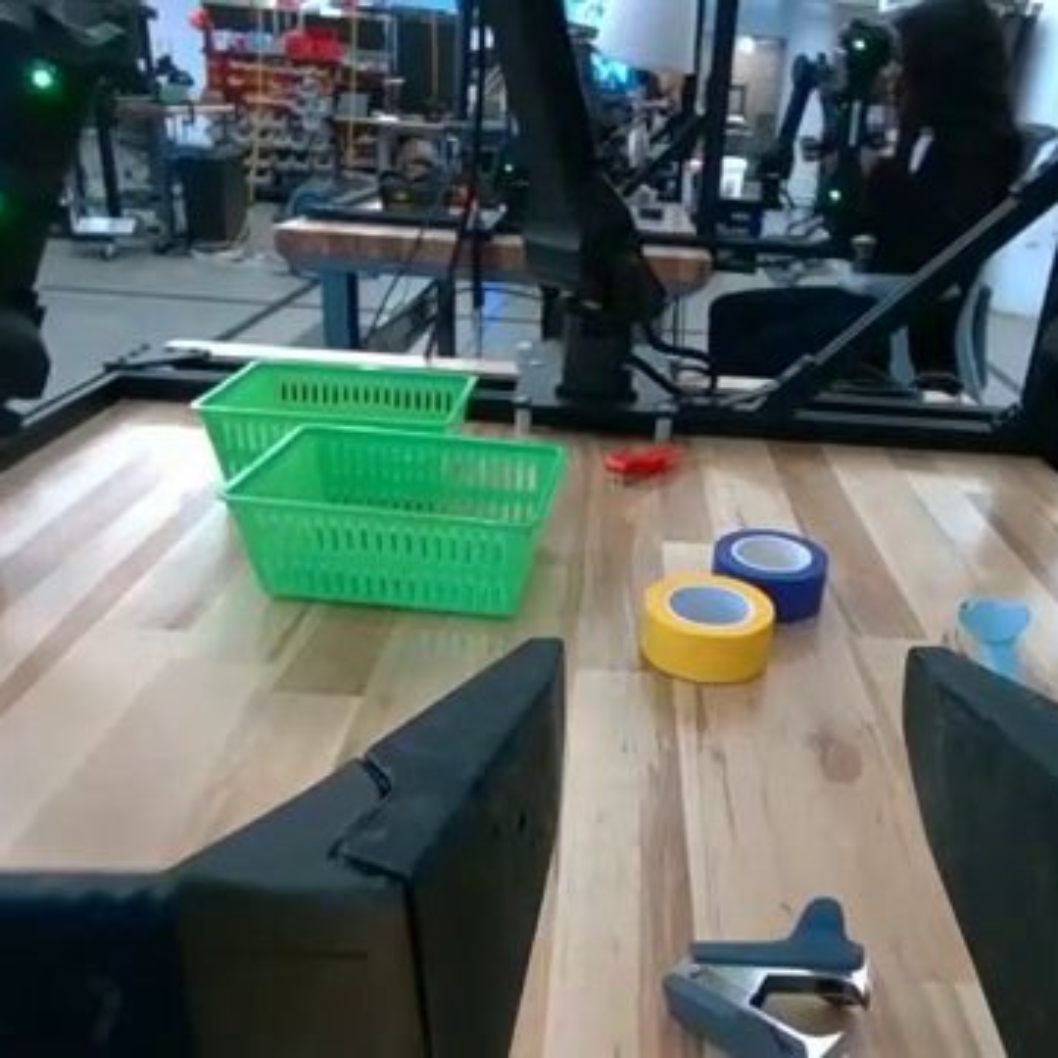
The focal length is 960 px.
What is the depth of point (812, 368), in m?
0.771
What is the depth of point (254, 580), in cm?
48.9
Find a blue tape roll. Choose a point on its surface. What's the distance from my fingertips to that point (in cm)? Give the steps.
Where the fingertips would meet: at (744, 703), depth ≈ 11.0 cm
Blue tape roll: at (771, 559), depth ≈ 51.1 cm
Ahead = object depth - fingertip depth = 51.1 - 11.0 = 40.1 cm
Right of the fingertips ≈ 5.1 cm
Down from the fingertips ≈ -0.7 cm
Distance = sqrt(ahead^2 + right^2 + down^2) = sqrt(40.1^2 + 5.1^2 + (-0.7)^2) = 40.4 cm
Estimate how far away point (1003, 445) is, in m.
0.788
